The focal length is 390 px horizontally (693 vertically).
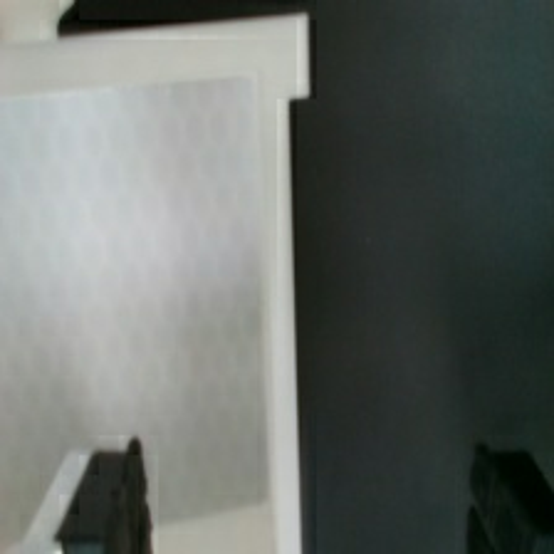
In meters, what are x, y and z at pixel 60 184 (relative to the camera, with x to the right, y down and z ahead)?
(-0.062, -0.014, 0.110)

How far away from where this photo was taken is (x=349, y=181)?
0.391ft

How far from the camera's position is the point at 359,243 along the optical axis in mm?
122

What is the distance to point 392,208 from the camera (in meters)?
0.122

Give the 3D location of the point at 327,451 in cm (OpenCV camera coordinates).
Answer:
(1.6, 3.4, 13.1)

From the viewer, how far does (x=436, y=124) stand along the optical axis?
12.0 centimetres

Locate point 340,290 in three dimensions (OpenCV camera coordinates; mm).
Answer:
(19, 3, 124)

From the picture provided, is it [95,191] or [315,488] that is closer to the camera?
[95,191]

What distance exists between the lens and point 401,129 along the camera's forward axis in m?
0.118

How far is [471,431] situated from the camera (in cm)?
13.6

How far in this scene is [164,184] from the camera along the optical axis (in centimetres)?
11.3

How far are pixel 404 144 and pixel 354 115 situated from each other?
0.054 ft

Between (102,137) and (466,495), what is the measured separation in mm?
137

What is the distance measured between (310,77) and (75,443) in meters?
0.095

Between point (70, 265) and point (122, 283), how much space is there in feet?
0.047

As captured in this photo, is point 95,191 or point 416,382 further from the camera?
point 416,382

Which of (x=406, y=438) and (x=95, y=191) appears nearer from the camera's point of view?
(x=95, y=191)

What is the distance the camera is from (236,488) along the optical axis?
5.05 inches

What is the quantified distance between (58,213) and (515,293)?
0.143 m

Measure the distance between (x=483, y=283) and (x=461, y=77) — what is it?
3.9cm

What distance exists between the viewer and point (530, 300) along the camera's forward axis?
0.432ft
